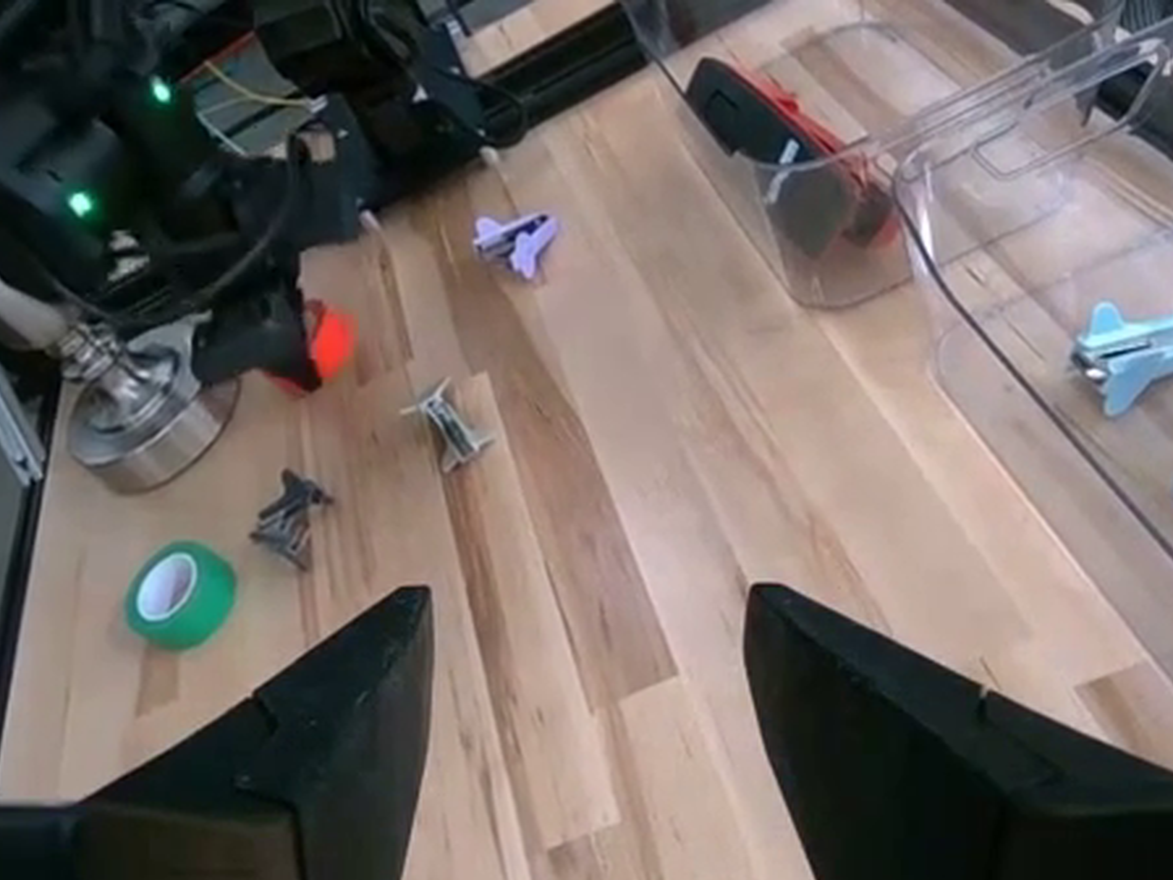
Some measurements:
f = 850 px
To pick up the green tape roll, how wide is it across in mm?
59
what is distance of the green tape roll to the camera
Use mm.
500
